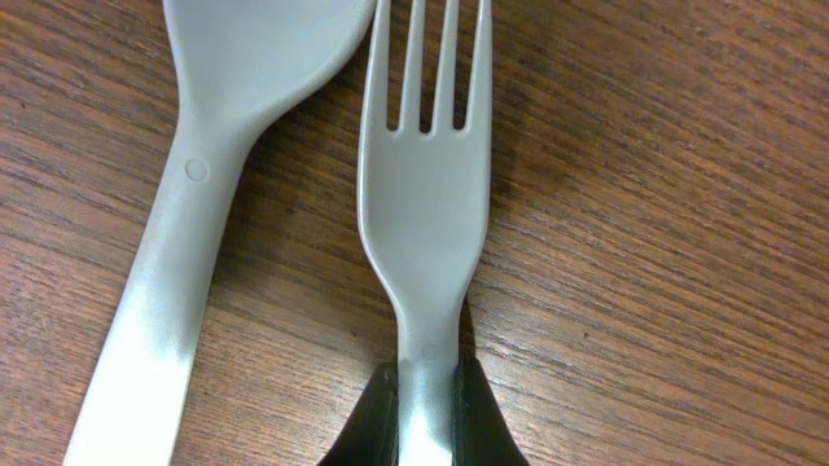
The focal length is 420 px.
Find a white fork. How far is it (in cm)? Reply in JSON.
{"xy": [421, 170], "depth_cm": 7.8}
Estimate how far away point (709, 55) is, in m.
0.080
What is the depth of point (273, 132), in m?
0.082
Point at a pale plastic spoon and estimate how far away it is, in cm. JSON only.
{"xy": [261, 49], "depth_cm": 7.0}
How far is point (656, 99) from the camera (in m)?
0.082
